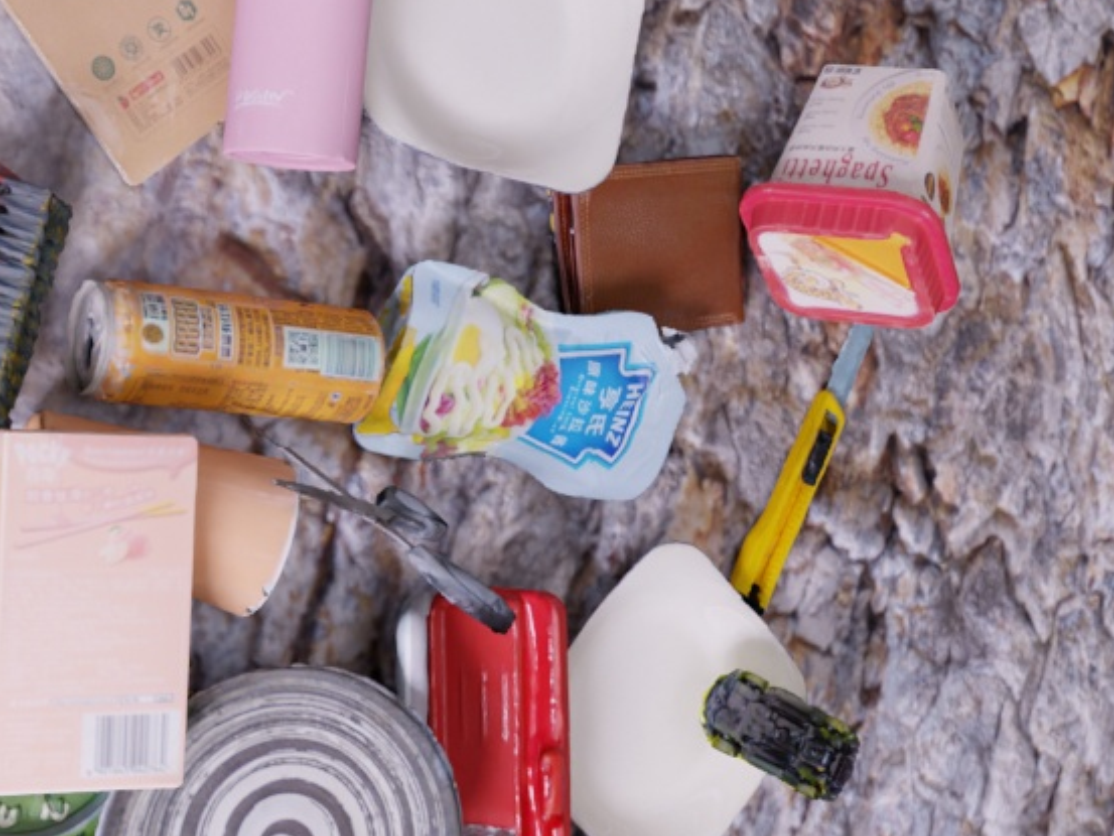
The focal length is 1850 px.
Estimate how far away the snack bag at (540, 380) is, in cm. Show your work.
Edges: (385, 325), (685, 404)
Actual size ≈ 16.6 cm
Size in the image = sqrt((685 - 385)^2 + (404 - 325)^2) = 310 px
Depth = focal length * actual size / size in the image = 1850 * 16.6 / 310 = 99.1 cm
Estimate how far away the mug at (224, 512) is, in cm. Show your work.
Edges: (28, 423), (290, 476)
Actual size ≈ 12.5 cm
Size in the image = sqrt((290 - 28)^2 + (476 - 423)^2) = 267 px
Depth = focal length * actual size / size in the image = 1850 * 12.5 / 267 = 86.6 cm
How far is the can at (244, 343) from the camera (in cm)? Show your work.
Edges: (68, 335), (384, 367)
Actual size ≈ 15.3 cm
Size in the image = sqrt((384 - 68)^2 + (367 - 335)^2) = 318 px
Depth = focal length * actual size / size in the image = 1850 * 15.3 / 318 = 89.0 cm
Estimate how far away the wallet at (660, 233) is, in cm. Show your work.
Edges: (555, 243), (742, 243)
Actual size ≈ 10.5 cm
Size in the image = 742 - 555 = 187 px
Depth = focal length * actual size / size in the image = 1850 * 10.5 / 187 = 103.9 cm
